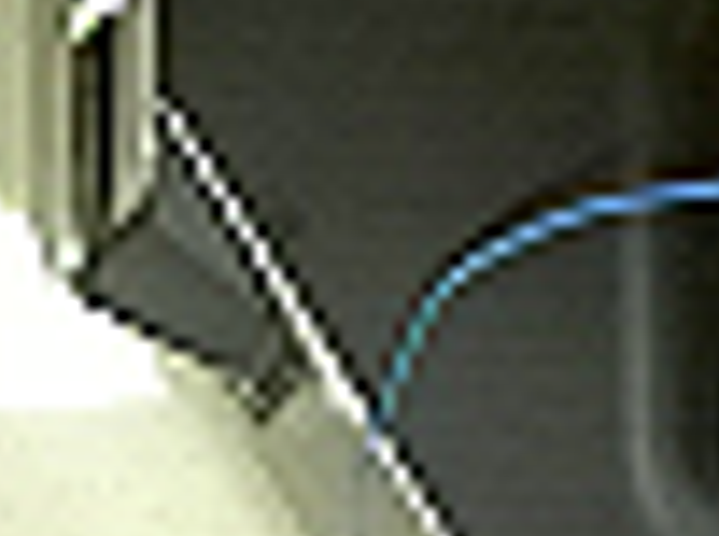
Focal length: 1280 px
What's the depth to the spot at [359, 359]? 47.6 cm
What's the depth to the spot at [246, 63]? 46.9 cm
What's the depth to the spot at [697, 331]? 49.1 cm
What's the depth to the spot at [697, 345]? 49.1 cm
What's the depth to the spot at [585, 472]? 49.8 cm
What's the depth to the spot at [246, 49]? 46.9 cm
